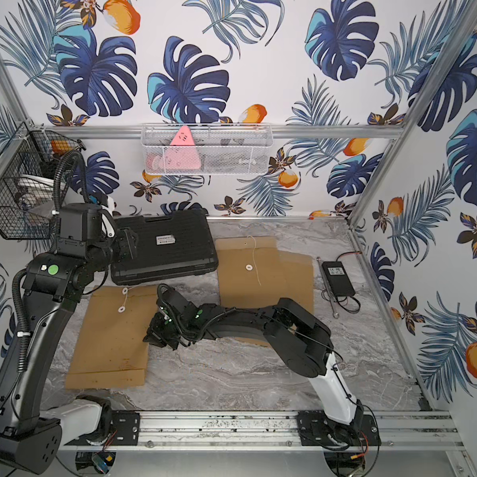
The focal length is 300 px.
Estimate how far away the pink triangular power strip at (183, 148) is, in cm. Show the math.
Edges: (183, 126), (183, 169)
True size: about 12.9 cm
Apparent size = 169 - 126 = 43 px
Distance from the camera = focal length * true size / apparent size = 300 * 12.9 / 43 = 90.0 cm
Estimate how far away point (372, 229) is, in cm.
114.8
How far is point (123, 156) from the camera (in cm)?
105.7
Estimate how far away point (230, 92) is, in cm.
87.3
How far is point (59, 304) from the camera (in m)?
0.42
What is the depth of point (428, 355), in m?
0.86
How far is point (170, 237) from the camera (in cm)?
107.4
